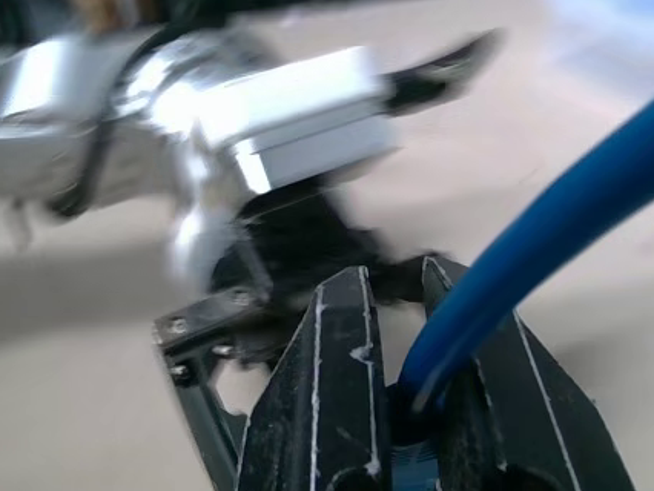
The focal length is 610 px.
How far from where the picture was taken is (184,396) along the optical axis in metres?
0.15

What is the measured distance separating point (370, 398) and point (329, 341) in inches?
0.40

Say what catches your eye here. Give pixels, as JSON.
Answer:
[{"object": "cable", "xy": [622, 172]}]

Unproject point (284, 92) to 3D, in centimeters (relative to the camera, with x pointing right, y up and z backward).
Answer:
(-1.0, 3.8, -14.8)

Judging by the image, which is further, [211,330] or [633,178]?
[211,330]

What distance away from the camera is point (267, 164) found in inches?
5.87

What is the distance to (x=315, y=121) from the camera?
0.490ft

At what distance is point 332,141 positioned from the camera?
0.15 m

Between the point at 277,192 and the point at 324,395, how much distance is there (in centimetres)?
9.4

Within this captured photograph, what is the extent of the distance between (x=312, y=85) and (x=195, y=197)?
0.06m

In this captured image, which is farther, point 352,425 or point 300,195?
point 300,195

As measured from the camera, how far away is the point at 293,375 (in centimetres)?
6.9

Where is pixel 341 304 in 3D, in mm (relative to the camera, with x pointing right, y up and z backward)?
(2, -8, -78)

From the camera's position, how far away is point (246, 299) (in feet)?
0.51

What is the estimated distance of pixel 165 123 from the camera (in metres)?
0.21

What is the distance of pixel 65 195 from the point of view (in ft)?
0.76

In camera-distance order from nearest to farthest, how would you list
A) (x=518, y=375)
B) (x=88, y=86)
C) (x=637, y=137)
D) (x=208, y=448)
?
(x=637, y=137) → (x=518, y=375) → (x=208, y=448) → (x=88, y=86)

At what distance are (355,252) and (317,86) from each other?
0.150ft
